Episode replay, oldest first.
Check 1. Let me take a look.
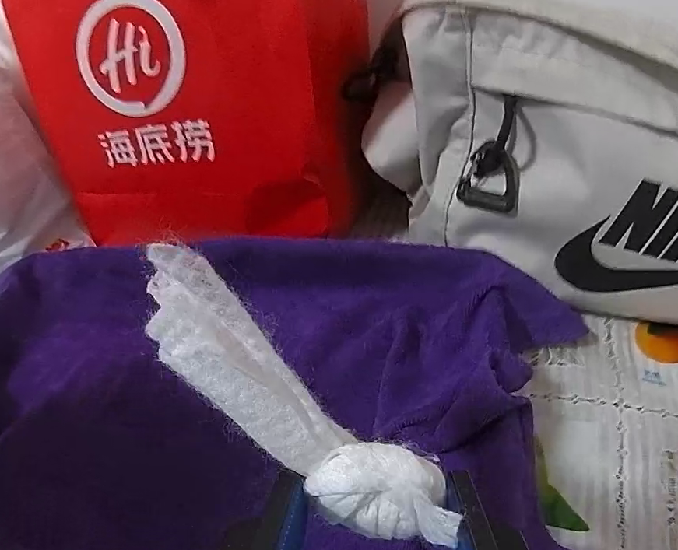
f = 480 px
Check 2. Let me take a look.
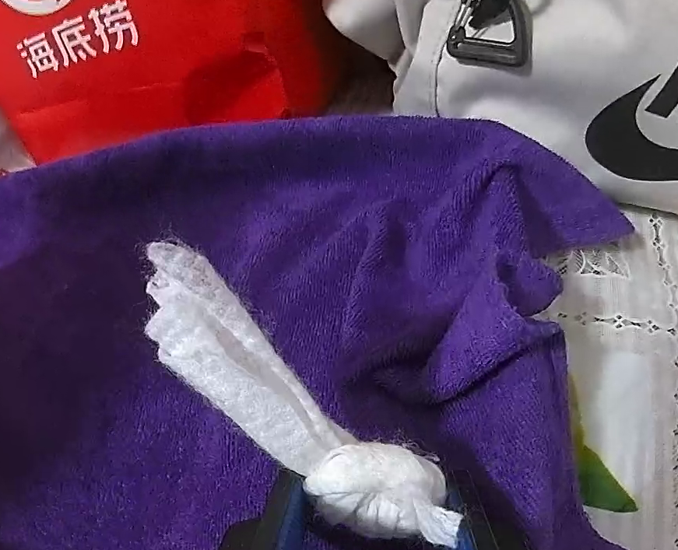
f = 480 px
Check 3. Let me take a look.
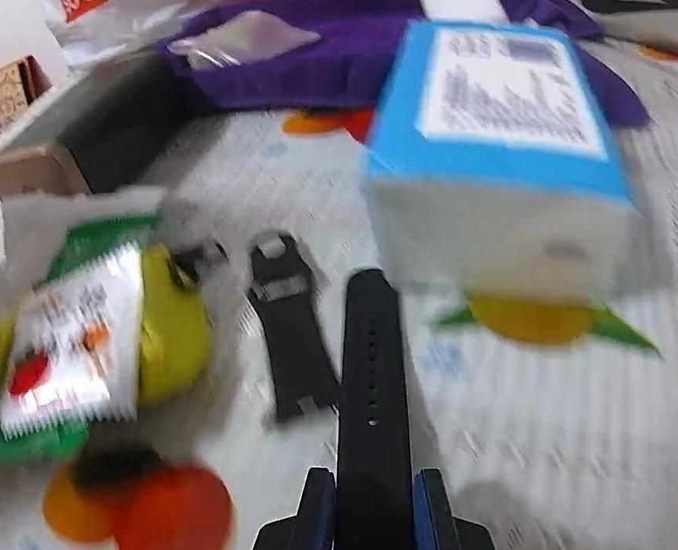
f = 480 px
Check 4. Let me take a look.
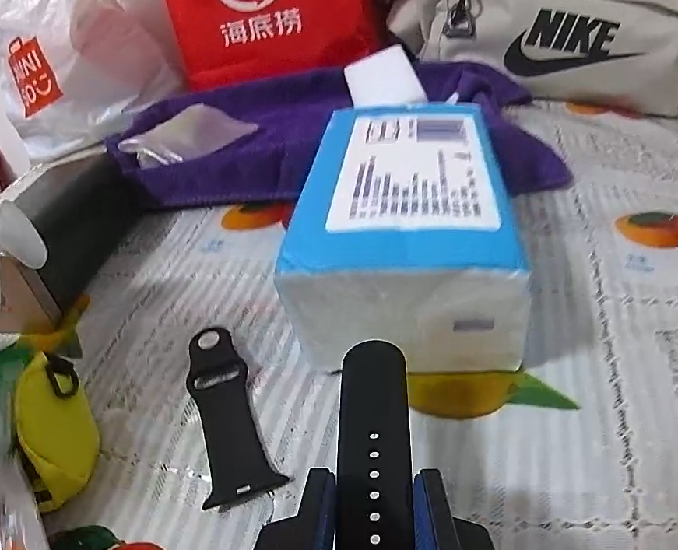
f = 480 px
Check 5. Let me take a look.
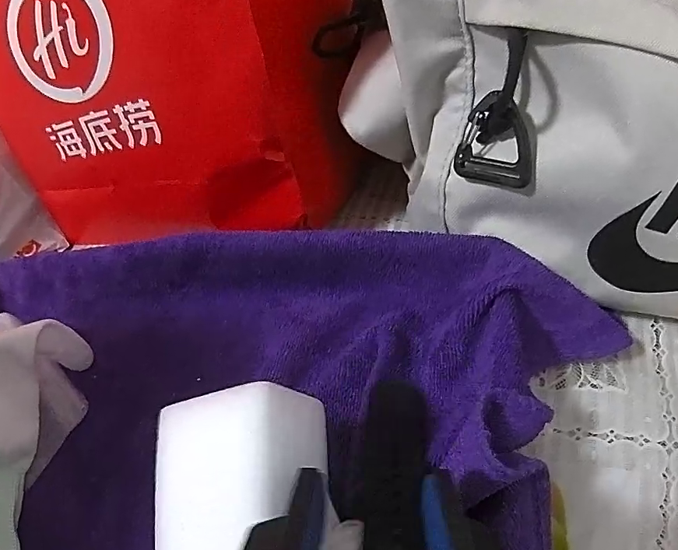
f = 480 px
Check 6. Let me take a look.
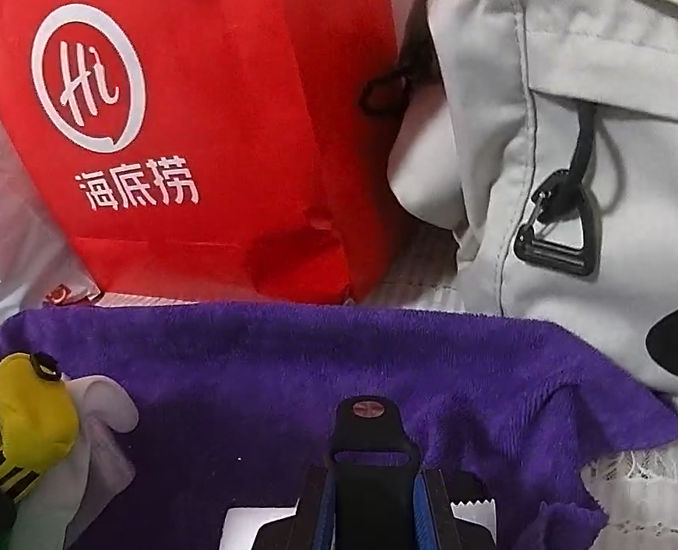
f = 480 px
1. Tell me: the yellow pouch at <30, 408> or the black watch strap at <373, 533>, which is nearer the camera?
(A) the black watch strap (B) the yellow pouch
(A)
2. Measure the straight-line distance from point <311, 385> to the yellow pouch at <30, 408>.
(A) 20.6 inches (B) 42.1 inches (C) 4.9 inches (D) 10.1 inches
(C)
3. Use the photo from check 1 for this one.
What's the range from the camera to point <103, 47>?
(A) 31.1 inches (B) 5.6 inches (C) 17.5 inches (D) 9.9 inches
(D)
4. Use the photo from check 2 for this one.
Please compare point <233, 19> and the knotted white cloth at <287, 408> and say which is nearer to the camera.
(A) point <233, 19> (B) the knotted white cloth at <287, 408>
(B)
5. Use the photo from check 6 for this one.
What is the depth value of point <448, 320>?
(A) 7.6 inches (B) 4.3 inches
(A)
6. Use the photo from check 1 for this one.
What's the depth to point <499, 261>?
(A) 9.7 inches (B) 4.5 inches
(A)
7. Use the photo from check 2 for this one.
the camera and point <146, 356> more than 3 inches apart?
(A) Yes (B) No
(A)
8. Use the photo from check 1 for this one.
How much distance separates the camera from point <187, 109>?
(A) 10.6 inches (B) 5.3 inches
(A)
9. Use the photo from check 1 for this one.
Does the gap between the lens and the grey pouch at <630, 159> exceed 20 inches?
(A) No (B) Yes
(A)
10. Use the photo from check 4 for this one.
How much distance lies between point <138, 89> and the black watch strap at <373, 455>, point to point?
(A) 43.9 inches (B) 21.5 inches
(B)
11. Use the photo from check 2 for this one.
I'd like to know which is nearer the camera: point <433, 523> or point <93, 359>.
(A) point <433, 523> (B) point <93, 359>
(A)
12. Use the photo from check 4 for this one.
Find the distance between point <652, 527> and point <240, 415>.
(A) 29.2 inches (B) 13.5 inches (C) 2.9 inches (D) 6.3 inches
(D)
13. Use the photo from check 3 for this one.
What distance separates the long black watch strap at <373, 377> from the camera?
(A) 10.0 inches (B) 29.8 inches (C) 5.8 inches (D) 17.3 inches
(C)
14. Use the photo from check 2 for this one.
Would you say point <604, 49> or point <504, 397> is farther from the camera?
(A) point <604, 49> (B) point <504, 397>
(A)
